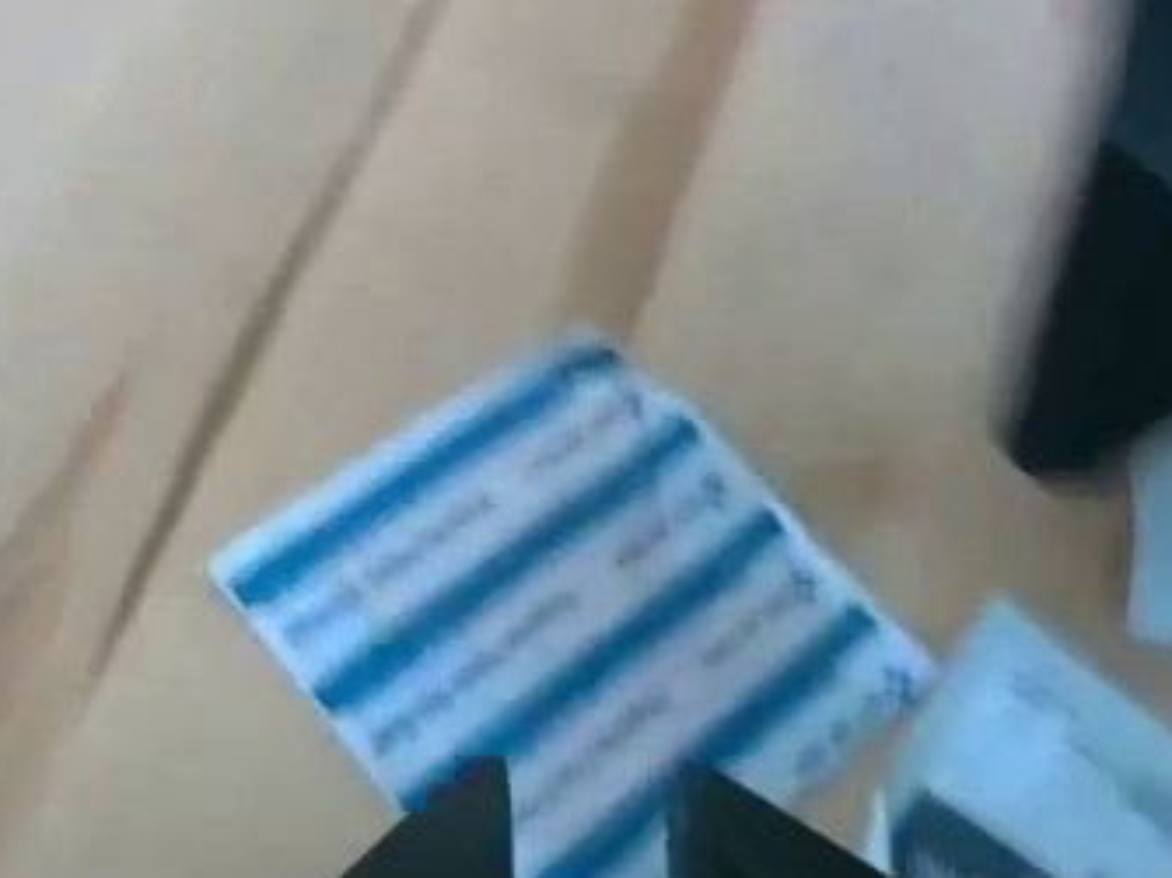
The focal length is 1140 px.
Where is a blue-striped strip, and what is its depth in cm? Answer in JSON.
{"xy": [278, 571], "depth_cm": 13.6}
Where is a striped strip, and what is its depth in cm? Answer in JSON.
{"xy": [379, 666], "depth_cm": 13.3}
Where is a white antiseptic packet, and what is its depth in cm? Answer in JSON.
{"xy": [1061, 823], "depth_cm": 13.3}
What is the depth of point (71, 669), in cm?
13.0
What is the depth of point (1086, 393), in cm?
11.8
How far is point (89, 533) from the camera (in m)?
0.136
